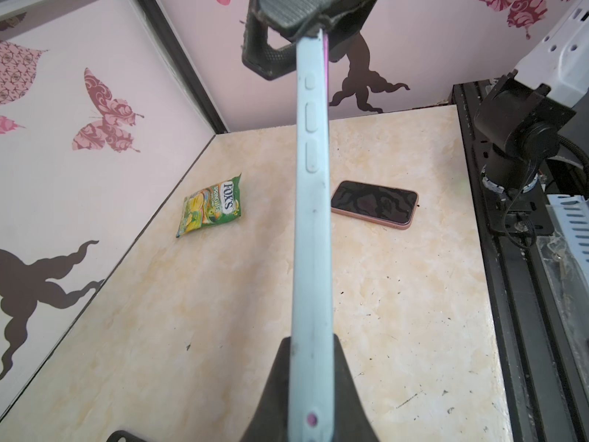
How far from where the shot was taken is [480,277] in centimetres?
31.6

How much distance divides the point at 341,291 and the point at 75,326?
52.7 centimetres

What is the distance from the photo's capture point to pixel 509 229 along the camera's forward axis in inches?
12.87

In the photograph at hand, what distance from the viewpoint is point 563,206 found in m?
0.33

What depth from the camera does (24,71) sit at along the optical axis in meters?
0.47

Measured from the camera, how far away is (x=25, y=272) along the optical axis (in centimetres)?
49.3

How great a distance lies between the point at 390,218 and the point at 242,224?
296mm

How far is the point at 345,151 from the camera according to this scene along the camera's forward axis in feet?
1.84

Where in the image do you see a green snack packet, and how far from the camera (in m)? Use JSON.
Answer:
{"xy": [212, 203], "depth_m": 0.566}

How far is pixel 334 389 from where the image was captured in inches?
2.57

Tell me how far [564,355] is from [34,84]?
35.35 inches

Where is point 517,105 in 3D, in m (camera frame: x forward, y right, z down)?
(0.278, 0.268, -0.130)

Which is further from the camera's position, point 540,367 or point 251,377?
point 251,377

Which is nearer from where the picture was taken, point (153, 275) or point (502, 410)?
point (502, 410)

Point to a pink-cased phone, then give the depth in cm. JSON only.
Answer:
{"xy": [374, 204], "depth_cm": 43.0}

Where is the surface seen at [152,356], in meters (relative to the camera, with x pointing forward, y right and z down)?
(0.414, -0.226, 0.201)

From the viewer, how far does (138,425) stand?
35.8 centimetres

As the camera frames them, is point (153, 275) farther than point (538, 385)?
Yes

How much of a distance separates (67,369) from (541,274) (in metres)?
0.74
